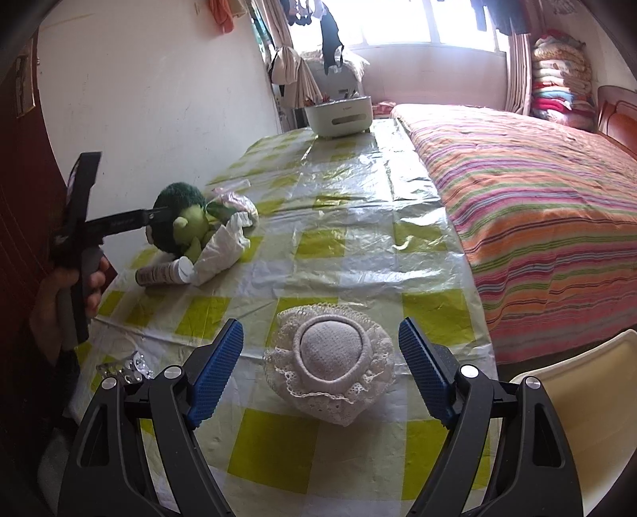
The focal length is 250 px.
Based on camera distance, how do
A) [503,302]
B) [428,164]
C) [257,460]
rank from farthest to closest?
[428,164], [503,302], [257,460]

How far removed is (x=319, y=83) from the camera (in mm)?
1619

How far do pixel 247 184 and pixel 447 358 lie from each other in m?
0.52

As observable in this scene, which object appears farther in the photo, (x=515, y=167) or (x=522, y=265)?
(x=515, y=167)

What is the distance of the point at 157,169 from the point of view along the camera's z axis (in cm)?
62.1

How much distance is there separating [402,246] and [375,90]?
2.57 m

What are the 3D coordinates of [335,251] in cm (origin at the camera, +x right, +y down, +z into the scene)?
(1.7, -1.0, 26.6)

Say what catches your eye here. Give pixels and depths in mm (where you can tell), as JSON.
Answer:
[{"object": "lace-edged white cap", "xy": [330, 365]}, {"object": "cream bin", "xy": [577, 417]}, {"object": "crumpled white plastic bag", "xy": [223, 250], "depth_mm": 272}]

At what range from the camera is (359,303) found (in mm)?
205

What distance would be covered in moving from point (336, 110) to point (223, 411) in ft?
2.40

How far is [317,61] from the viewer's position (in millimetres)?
1482

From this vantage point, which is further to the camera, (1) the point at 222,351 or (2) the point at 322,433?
(2) the point at 322,433

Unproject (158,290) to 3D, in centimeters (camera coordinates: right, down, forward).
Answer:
(-22.1, 4.1, 28.1)

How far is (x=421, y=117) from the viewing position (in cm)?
82.7

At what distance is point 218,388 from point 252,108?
1.46m

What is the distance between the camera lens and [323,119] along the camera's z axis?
0.64m

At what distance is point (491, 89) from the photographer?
65.23 inches

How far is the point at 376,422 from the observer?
0.13m
